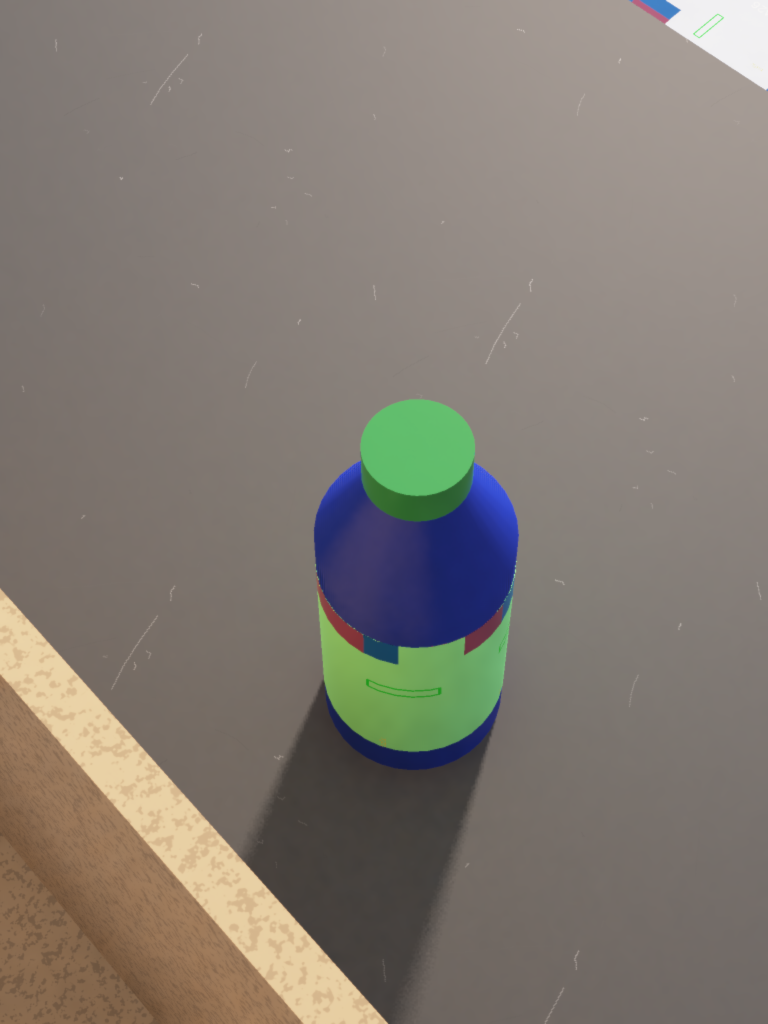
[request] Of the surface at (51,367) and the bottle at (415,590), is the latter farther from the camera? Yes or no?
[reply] no
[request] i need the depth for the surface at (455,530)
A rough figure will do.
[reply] 0.50 m
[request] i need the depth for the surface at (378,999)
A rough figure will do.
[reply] 0.56 m
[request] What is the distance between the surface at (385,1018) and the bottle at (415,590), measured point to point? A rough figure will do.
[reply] 0.14 m
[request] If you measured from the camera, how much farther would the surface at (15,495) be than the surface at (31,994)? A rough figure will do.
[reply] 0.09 m
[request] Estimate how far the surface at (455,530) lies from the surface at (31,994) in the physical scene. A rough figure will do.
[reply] 0.20 m
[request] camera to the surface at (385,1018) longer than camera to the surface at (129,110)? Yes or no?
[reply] no
